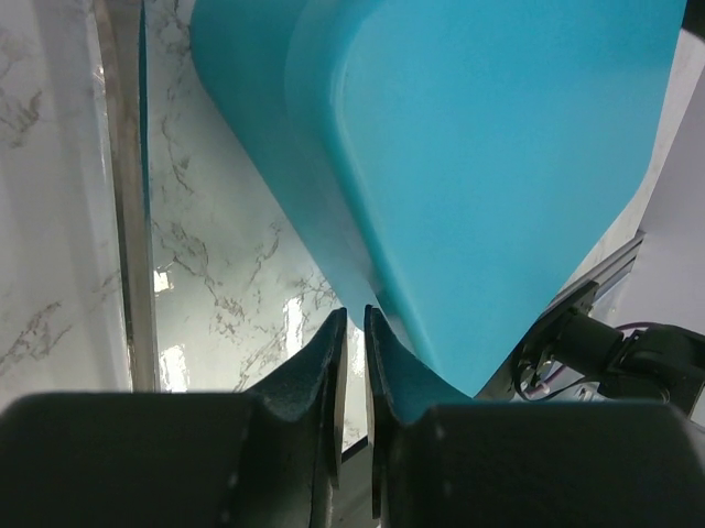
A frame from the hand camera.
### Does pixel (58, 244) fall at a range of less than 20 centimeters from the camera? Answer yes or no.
Yes

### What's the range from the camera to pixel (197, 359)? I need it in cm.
That's 16.8 centimeters.

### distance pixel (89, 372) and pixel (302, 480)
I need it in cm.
Best guess: 11.4 centimeters.

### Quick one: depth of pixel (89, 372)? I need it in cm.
I'd estimate 14.0 centimeters.

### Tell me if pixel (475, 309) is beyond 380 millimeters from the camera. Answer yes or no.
No

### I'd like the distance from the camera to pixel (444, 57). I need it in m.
Maybe 0.108 meters.

